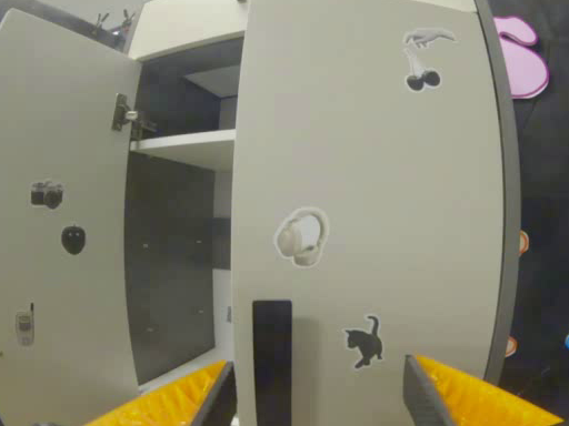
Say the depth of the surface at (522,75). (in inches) 22.0 inches.
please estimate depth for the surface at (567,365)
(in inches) 20.8 inches.
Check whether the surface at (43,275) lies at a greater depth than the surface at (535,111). No.
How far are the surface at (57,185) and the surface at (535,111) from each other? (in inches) 32.0 inches.
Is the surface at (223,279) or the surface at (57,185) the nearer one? The surface at (57,185).
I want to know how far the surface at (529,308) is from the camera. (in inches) 22.1 inches.
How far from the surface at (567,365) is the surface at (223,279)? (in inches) 31.5 inches.
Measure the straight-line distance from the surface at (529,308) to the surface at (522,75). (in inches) 21.1 inches.
